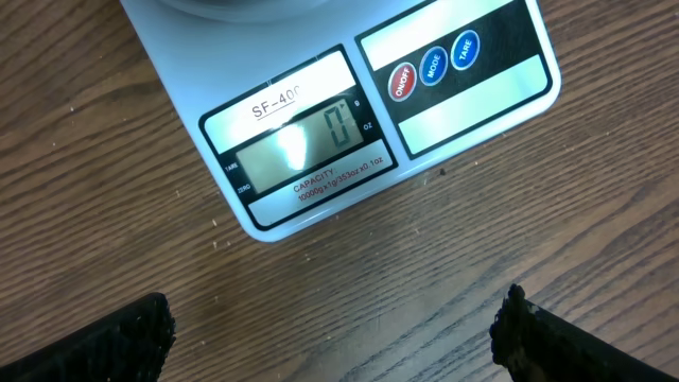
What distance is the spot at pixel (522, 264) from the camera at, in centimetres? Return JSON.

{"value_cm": 16.7}

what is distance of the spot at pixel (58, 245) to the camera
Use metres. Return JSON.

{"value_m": 0.171}

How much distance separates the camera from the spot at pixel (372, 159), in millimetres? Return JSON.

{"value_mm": 149}

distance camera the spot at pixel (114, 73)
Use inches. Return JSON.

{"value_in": 6.4}

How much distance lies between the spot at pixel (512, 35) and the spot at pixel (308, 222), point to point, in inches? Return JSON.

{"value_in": 4.6}

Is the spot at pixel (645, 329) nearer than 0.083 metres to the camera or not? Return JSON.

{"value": false}

